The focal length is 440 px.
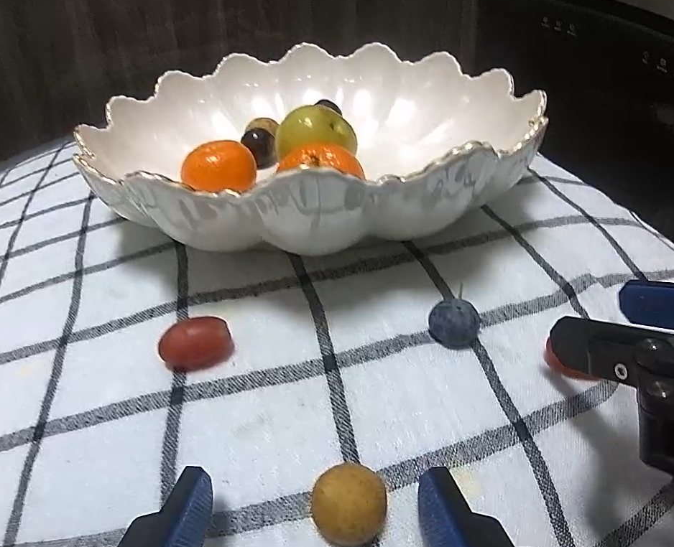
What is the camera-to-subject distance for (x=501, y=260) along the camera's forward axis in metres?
0.215

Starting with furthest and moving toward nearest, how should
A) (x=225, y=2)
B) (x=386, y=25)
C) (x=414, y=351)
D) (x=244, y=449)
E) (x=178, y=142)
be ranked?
(x=386, y=25) → (x=225, y=2) → (x=178, y=142) → (x=414, y=351) → (x=244, y=449)

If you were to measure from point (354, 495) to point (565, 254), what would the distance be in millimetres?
180

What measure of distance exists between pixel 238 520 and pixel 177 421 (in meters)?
0.046

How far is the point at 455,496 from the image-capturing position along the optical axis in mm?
95

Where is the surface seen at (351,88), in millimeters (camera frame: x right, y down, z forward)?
(14, -162, 361)

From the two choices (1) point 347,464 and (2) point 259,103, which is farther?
(2) point 259,103

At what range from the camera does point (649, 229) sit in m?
0.257

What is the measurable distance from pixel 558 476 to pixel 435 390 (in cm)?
5.5

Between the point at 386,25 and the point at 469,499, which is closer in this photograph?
the point at 469,499

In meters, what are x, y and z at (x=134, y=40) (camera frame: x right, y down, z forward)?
(-0.300, -0.380, 0.569)

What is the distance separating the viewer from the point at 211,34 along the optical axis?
0.613 m

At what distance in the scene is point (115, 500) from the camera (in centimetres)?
11.8

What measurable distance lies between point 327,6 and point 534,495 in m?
0.748

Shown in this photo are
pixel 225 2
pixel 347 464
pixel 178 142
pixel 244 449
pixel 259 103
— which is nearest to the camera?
pixel 347 464

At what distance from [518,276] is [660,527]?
0.133 metres

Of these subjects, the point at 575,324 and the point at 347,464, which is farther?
the point at 575,324

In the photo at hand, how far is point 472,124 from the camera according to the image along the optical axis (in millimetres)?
296

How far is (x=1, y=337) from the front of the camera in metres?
0.181

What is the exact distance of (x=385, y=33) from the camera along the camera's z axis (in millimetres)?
710

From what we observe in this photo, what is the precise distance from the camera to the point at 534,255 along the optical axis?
0.717 feet

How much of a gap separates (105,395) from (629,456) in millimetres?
202

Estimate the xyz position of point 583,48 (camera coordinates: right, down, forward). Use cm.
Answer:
(35.0, -34.4, 50.7)
